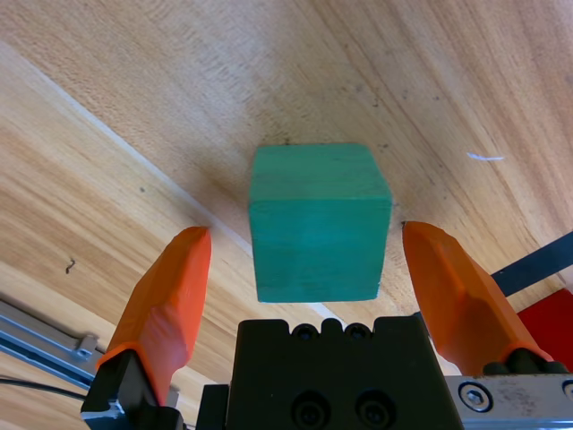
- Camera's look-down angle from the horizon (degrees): 57
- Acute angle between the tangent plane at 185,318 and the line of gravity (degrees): 0
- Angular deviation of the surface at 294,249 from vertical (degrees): 90
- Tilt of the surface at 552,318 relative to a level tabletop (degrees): 89
